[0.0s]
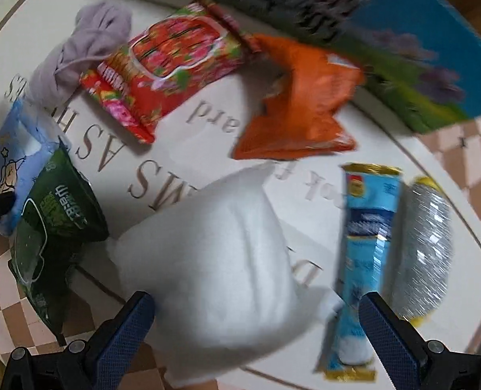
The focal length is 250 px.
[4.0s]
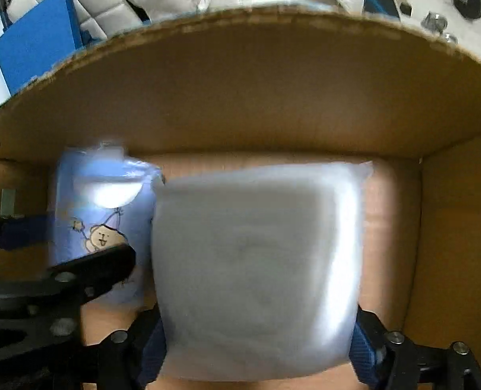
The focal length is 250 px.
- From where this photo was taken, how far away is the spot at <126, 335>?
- 0.071 metres.
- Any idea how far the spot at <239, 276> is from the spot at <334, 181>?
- 0.048 metres.
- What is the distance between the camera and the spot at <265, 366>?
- 0.078 metres.
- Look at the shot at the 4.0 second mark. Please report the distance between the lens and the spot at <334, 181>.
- 0.081 metres.
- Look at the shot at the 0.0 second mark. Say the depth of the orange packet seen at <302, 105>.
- 0.116 metres.
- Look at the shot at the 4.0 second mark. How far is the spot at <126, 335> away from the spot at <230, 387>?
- 0.115 metres.
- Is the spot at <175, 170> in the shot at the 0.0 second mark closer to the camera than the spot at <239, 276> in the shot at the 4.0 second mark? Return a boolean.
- False
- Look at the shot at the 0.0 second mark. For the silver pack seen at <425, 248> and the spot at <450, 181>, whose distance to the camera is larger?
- The spot at <450, 181>.
